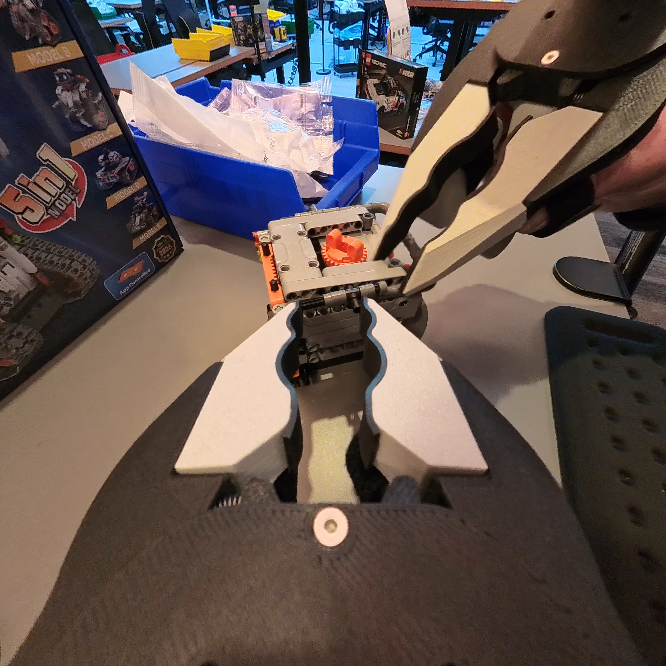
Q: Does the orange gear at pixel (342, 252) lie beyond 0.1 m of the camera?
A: yep
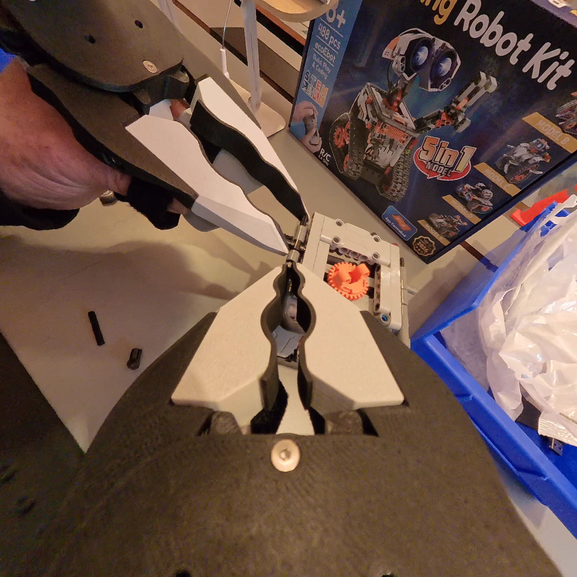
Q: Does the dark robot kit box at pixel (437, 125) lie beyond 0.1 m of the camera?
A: yep
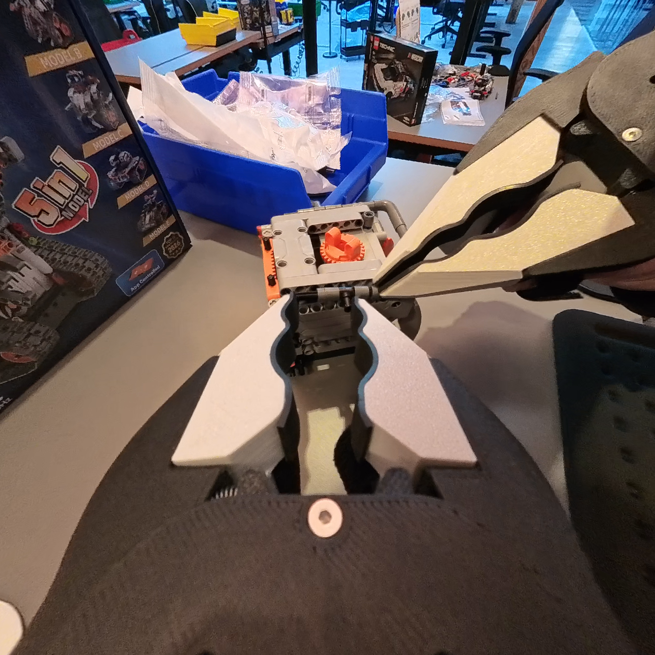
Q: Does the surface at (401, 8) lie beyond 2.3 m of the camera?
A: nope
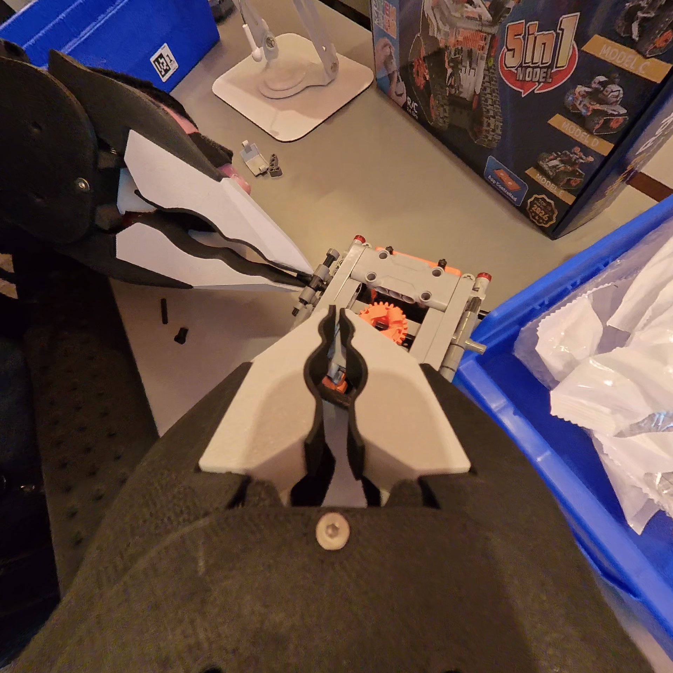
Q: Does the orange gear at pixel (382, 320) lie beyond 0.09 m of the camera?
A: yep
